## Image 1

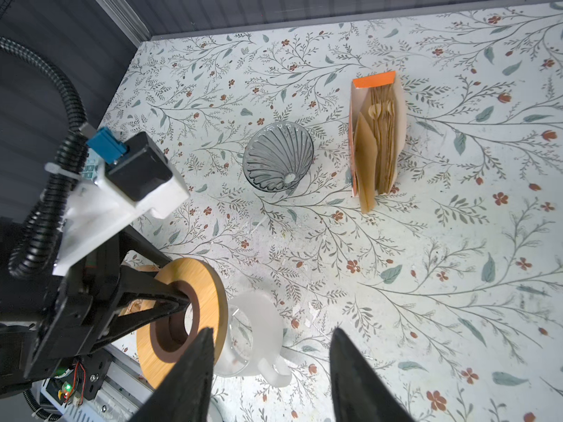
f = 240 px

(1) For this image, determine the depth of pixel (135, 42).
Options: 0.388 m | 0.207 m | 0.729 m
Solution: 0.729 m
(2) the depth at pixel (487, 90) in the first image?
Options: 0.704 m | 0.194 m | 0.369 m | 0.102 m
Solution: 0.369 m
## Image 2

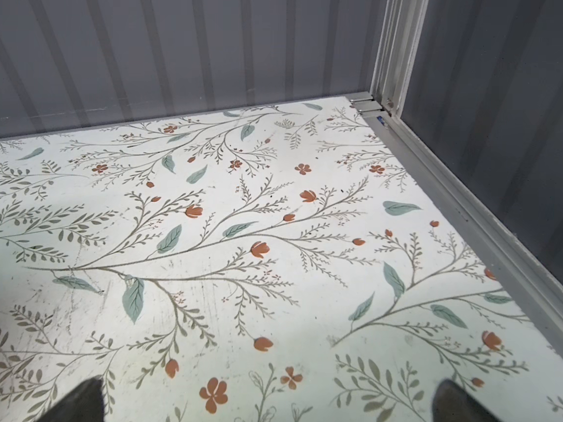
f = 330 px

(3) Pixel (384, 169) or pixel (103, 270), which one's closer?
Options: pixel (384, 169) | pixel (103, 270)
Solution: pixel (103, 270)
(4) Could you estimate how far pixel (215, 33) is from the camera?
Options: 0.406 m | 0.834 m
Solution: 0.406 m
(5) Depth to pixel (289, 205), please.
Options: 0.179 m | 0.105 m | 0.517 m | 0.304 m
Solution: 0.304 m
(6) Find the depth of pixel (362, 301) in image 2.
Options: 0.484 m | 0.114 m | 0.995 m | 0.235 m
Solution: 0.235 m
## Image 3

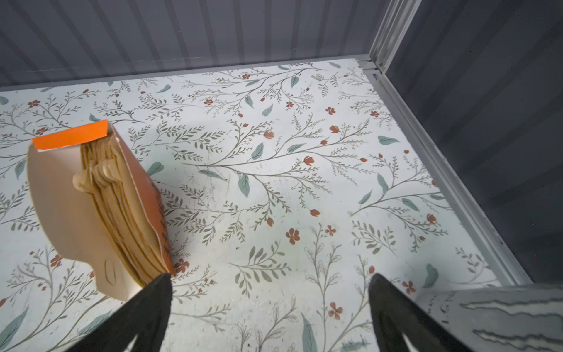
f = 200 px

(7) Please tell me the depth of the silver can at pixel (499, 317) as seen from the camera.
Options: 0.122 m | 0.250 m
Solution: 0.122 m
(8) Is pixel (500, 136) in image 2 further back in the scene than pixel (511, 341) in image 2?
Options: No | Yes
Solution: Yes
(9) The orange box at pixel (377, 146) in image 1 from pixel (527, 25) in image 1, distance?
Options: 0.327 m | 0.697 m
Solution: 0.327 m
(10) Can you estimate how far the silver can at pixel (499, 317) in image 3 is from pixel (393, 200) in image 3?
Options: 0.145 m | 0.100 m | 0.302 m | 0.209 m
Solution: 0.145 m
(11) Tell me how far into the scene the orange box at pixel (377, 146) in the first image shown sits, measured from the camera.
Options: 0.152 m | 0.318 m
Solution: 0.318 m
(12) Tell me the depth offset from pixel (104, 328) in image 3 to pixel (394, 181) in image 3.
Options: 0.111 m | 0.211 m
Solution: 0.211 m
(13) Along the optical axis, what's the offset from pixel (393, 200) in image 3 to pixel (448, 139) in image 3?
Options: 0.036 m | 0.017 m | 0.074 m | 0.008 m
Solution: 0.074 m
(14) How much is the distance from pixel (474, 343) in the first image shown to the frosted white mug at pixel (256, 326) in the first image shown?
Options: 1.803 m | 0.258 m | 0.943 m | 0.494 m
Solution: 0.258 m
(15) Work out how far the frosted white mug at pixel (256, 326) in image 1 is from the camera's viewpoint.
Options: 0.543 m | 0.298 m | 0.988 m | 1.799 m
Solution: 0.298 m
